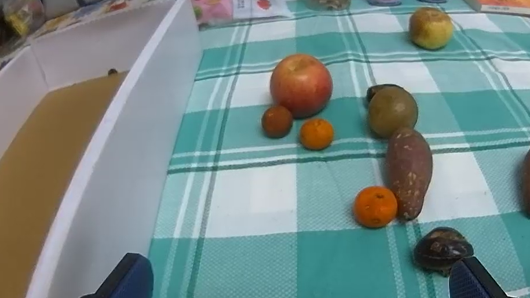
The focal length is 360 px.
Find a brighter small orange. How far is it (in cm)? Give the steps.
Pixel: (376, 204)
Edges: (353, 207), (397, 207)
Span in pixels = 397 − 353 = 44 px
Actual span ≈ 3.3 cm
Distance from the camera = focal length × actual span ÷ span in pixels = 360 × 3.3 ÷ 44 = 27.0 cm
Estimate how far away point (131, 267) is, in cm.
9.7
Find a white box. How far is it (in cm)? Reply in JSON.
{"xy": [106, 217], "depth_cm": 21.3}
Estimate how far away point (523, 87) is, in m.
0.382
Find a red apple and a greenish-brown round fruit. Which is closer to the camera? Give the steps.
Red apple: pixel (302, 84), depth ≈ 35.0 cm
Greenish-brown round fruit: pixel (392, 108), depth ≈ 31.2 cm
Comparison: 31.2 < 35.0
Answer: greenish-brown round fruit
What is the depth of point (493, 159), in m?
0.305
